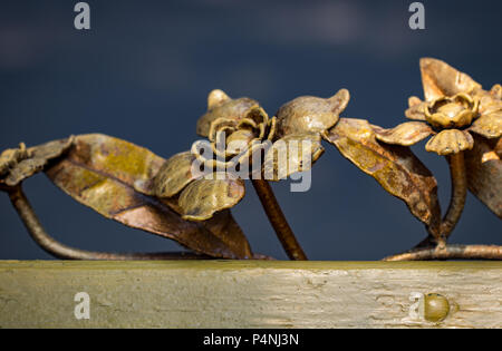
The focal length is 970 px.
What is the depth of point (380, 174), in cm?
40.1
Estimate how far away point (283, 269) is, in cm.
38.8
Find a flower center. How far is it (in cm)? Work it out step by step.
Location: (238, 138)
Opposite edges: (200, 158), (274, 117)
Apparent span = √((274 - 200)² + (158 - 117)²) = 85 px
True span ≈ 3.6 cm
Distance = focal length × true span / apparent span = 970 × 3.6 / 85 = 41.1 cm
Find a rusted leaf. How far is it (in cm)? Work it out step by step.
Location: (131, 207)
Opposite edges: (66, 156), (249, 256)
Apparent span = √((249 - 66)² + (256 - 156)²) = 209 px
True span ≈ 9.5 cm
Distance = focal length × true span / apparent span = 970 × 9.5 / 209 = 44.1 cm
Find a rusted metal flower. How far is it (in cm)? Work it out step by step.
Location: (243, 150)
Opposite edges: (150, 193), (346, 99)
Apparent span = √((346 - 150)² + (193 - 99)²) = 217 px
True span ≈ 9.1 cm
Distance = focal length × true span / apparent span = 970 × 9.1 / 217 = 40.7 cm
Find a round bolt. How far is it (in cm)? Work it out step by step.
Location: (435, 308)
Opposite edges: (434, 293), (436, 322)
Apparent span = √((436 - 434)² + (322 - 293)²) = 29 px
True span ≈ 1.1 cm
Distance = focal length × true span / apparent span = 970 × 1.1 / 29 = 36.8 cm
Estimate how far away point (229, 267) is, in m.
0.39
